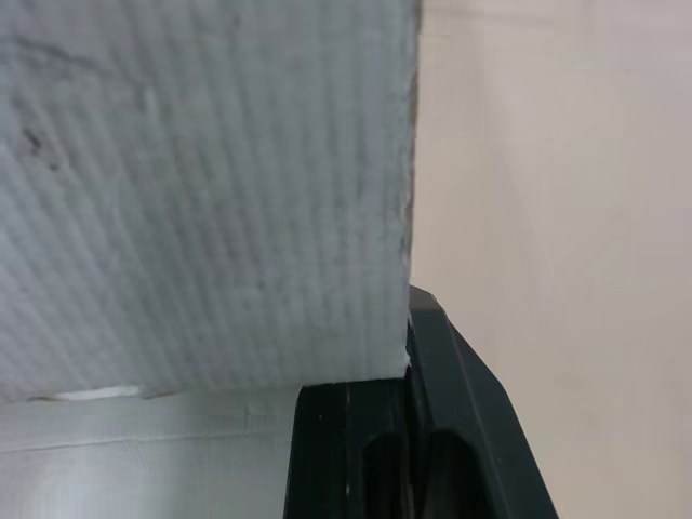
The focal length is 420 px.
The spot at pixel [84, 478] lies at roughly 4in from the camera.
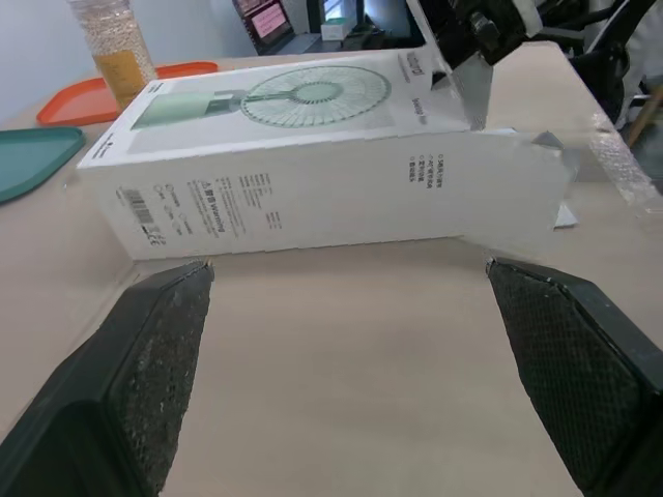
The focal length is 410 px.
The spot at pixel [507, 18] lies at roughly 9in from the camera.
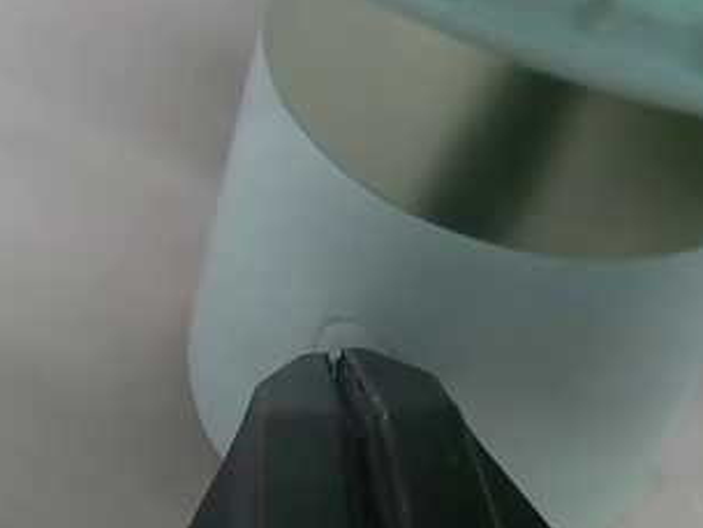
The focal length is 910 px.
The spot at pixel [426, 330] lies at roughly 4in from the camera.
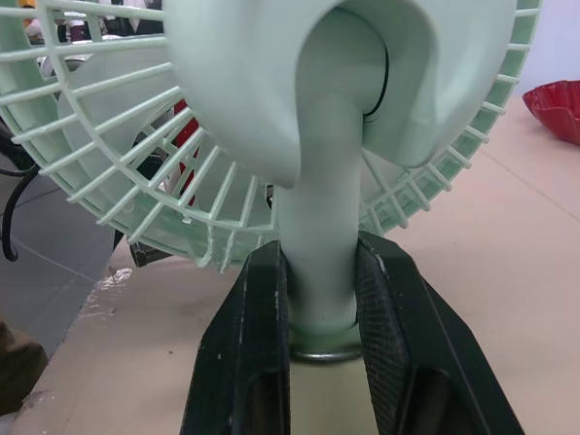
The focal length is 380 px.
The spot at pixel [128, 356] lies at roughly 9in from the camera.
